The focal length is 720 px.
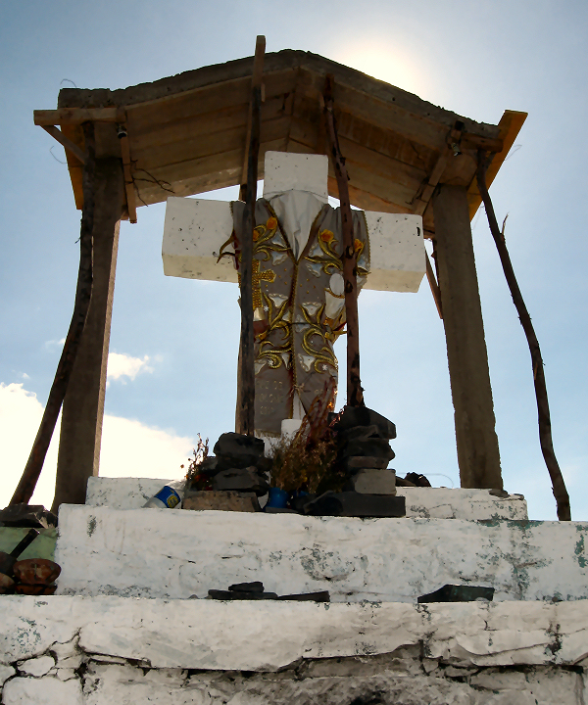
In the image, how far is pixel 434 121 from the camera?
6359 mm

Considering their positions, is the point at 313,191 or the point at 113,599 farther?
the point at 313,191

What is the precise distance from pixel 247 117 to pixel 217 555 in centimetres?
452

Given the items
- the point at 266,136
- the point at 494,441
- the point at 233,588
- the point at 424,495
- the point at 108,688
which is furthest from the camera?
the point at 266,136

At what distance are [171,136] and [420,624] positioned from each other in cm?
500

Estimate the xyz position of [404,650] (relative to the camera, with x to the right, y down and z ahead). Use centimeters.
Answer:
(39, 106, 256)

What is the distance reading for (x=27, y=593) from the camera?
9.55ft

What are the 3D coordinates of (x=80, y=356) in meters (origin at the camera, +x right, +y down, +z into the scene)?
(-1.59, 0.03, 5.36)

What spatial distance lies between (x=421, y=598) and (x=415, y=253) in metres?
3.75

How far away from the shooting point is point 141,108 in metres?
5.99

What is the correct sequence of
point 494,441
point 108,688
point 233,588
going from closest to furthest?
point 108,688
point 233,588
point 494,441

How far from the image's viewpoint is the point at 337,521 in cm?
329

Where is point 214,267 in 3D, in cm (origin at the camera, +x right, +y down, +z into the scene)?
(-68, -72, 614)

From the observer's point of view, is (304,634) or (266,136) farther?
(266,136)

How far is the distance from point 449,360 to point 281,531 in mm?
3159

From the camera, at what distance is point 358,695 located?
2.47m

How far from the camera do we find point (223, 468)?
3846mm

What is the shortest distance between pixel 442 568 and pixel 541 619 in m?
0.68

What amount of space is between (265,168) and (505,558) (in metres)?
4.10

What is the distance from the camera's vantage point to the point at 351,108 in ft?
21.3

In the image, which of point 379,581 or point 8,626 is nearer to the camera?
point 8,626

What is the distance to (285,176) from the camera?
6270 millimetres

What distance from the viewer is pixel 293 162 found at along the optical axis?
634 centimetres
